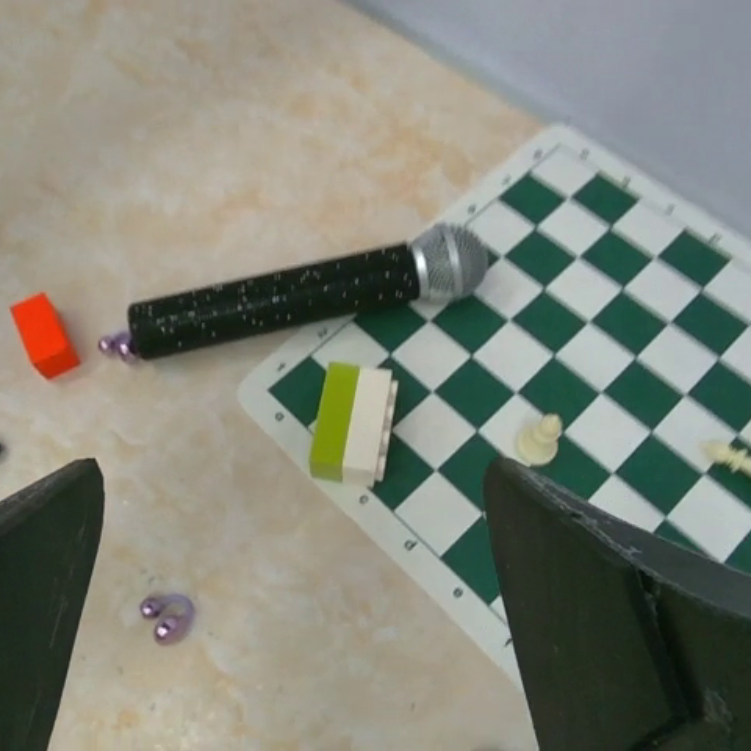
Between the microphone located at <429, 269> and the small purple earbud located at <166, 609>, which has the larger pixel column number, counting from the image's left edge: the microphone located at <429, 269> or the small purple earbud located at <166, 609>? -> the microphone
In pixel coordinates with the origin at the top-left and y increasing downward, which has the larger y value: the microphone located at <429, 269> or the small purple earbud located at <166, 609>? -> the small purple earbud
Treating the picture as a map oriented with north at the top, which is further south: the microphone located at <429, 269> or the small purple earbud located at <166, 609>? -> the small purple earbud
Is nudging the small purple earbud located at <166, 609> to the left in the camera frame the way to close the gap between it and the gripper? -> no
